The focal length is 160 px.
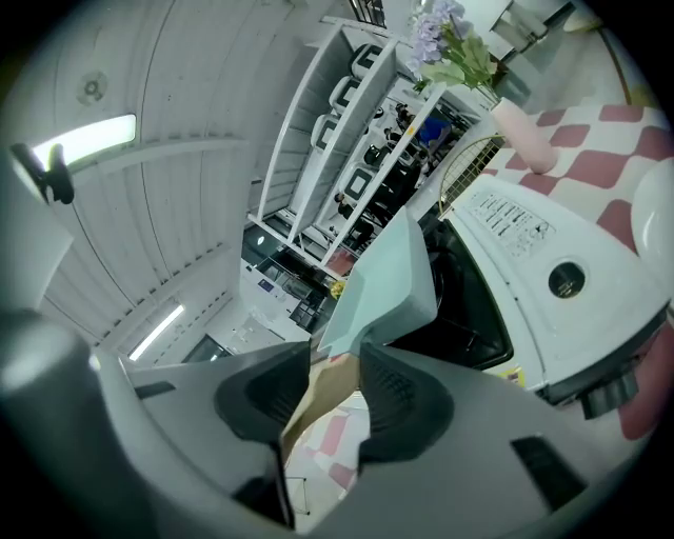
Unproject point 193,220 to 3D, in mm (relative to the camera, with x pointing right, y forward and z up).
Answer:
(-2036, 1794, 666)

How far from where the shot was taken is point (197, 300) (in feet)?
9.515

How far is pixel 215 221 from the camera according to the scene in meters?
2.250

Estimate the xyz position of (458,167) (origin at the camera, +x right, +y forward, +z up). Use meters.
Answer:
(0.757, 0.731, 0.604)

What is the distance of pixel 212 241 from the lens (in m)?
2.460

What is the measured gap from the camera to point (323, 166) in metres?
1.093

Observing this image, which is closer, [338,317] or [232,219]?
[338,317]

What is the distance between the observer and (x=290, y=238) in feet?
5.169

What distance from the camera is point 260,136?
165.0cm

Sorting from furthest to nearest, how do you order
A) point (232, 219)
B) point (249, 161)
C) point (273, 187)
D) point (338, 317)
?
1. point (232, 219)
2. point (249, 161)
3. point (273, 187)
4. point (338, 317)

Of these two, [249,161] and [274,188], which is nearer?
[274,188]

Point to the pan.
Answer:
[392,281]

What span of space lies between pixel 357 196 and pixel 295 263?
5.069m

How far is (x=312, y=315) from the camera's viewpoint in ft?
15.702

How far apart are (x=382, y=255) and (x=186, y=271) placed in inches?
124.29

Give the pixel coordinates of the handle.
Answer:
[315,392]

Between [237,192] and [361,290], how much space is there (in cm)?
274.0

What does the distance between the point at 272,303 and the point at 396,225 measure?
4.799 metres

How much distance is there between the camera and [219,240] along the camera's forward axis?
263.6 cm
